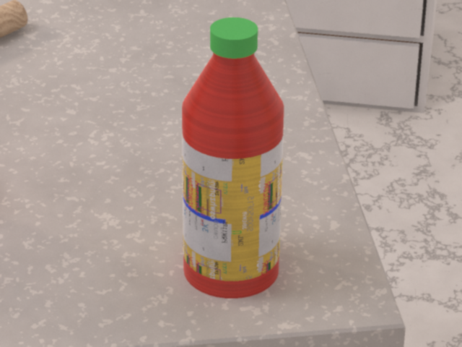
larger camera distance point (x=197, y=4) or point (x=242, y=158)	point (x=197, y=4)
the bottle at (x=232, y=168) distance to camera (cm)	96.5
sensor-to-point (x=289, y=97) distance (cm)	124.4
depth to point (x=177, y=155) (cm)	117.0
